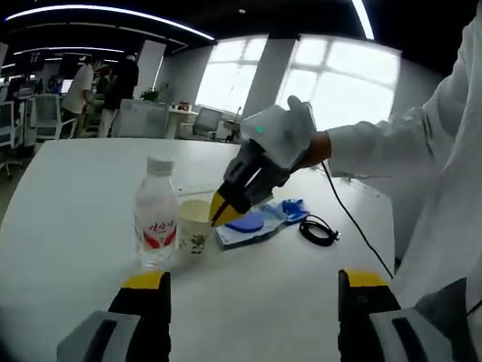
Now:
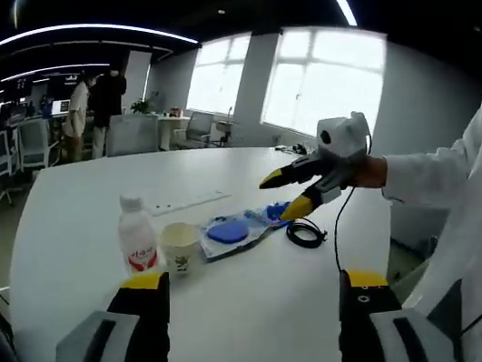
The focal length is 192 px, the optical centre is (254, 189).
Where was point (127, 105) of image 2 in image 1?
[137, 93]
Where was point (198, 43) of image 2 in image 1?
[214, 40]
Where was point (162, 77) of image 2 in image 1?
[174, 70]
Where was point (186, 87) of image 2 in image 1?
[197, 83]
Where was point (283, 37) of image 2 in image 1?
[300, 44]
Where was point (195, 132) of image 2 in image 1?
[202, 127]
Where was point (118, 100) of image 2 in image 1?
[132, 86]
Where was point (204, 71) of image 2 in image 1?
[217, 68]
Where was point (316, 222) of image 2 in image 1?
[327, 221]
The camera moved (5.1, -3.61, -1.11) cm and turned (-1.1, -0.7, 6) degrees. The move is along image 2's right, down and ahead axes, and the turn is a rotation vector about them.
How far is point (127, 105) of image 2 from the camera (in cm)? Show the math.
Same point in image 1: (137, 93)
Lens distortion: too large to triangulate
Estimated depth ≈ 428.6 cm
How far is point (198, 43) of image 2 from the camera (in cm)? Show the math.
Same point in image 1: (214, 40)
Lens distortion: too large to triangulate
Estimated depth ≈ 355.5 cm
